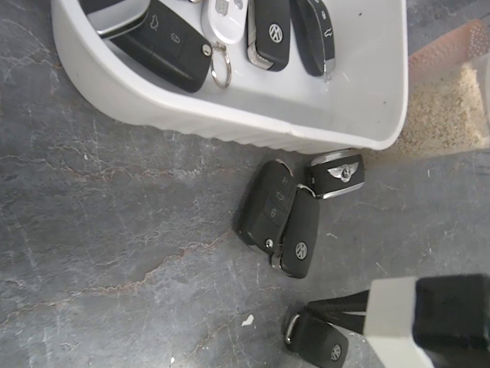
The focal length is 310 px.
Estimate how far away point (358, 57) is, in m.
0.261
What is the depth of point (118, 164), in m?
0.184
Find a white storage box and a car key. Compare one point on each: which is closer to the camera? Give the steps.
White storage box: pixel (285, 110), depth: about 25.5 cm
Car key: pixel (167, 45), depth: about 18.1 cm
Comparison: 18.1 < 25.5
Closer: car key
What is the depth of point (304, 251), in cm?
24.2
